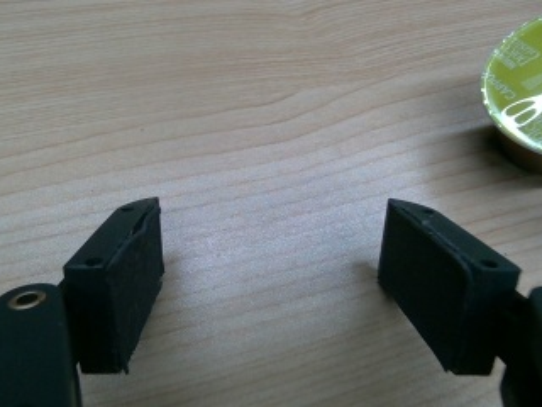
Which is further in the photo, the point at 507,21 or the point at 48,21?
the point at 507,21

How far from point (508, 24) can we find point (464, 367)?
171 mm

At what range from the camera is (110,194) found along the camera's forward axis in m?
0.114

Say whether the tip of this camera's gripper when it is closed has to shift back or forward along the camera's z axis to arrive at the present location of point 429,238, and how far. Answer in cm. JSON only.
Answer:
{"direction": "back", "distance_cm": 4.2}

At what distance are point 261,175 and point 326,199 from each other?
0.073ft

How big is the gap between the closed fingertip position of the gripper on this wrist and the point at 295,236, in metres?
0.008

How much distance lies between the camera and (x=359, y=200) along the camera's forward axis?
0.122 metres

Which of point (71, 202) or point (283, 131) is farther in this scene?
point (283, 131)

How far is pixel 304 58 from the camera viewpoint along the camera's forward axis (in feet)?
0.505

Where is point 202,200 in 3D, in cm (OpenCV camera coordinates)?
(-2.2, -0.1, 11.6)

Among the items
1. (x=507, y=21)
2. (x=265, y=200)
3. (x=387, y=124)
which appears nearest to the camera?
(x=265, y=200)

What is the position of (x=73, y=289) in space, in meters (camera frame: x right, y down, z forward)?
(-0.034, 0.015, 0.060)

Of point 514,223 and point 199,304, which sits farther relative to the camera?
point 514,223

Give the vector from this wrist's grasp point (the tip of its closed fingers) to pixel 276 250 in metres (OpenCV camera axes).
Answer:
(0.002, 0.007, -0.003)

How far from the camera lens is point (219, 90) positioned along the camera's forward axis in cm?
14.1

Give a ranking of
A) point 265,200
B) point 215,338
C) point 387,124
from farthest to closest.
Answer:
point 387,124, point 265,200, point 215,338

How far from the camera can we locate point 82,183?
0.378 feet

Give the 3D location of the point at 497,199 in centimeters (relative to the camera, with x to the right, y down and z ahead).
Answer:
(7.3, -0.1, 12.6)

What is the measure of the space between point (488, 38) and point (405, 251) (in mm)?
141

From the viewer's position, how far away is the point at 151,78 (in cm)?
14.1

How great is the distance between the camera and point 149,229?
3.12 inches

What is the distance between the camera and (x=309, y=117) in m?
0.138

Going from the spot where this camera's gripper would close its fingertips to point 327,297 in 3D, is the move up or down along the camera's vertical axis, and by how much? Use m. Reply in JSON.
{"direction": "down", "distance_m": 0.020}

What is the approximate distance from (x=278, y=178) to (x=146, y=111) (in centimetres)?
5.6

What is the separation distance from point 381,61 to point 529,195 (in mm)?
74

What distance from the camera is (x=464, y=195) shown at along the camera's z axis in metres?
0.126

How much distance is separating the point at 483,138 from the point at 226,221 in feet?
0.324
